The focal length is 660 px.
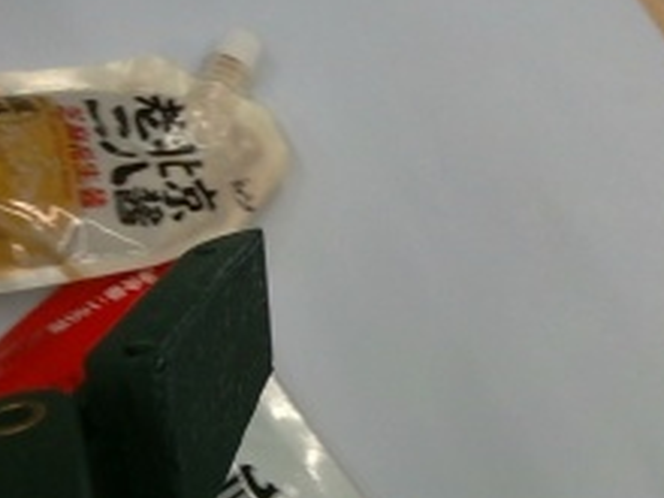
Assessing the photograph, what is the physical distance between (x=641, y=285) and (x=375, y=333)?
14.0 cm

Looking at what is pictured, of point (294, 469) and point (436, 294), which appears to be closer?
point (294, 469)

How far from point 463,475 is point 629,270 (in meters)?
0.134

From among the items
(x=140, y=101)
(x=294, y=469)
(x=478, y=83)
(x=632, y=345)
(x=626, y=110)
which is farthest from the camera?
(x=626, y=110)

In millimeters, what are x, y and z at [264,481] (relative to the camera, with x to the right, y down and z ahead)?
(-21, 76, 223)

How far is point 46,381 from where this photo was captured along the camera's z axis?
0.204 m

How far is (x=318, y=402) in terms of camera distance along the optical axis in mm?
244

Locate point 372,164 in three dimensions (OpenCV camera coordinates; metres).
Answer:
(0.019, -0.037, 0.288)

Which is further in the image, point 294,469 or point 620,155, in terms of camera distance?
point 620,155

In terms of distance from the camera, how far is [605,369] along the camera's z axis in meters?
0.280

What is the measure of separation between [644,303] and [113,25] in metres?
0.267

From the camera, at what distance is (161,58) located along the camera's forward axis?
11.04 inches

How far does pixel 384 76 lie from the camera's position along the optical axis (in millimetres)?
308

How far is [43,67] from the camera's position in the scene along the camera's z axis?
26.6 cm

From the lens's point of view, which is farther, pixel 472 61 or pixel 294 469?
pixel 472 61

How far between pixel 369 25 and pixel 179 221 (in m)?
0.145

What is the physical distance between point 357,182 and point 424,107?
0.057 meters

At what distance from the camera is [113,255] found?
22.7cm

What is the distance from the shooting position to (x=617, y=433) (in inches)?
10.61

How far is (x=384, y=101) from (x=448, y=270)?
8.6cm

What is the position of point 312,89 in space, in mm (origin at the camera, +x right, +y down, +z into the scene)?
(-8, -71, 294)

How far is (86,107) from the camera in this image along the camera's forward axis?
25.6 cm

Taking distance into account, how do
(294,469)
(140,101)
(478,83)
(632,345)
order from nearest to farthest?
1. (294,469)
2. (140,101)
3. (632,345)
4. (478,83)
